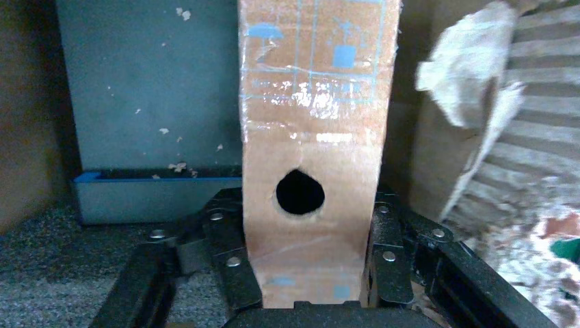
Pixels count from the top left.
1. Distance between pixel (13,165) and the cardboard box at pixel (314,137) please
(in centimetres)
24.0 centimetres
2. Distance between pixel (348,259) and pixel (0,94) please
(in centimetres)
25.1 centimetres
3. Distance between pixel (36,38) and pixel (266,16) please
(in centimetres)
20.8 centimetres
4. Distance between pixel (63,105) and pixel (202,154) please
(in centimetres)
10.6 centimetres
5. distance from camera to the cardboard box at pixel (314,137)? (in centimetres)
9.8 centimetres
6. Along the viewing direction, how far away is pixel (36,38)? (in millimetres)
203 millimetres
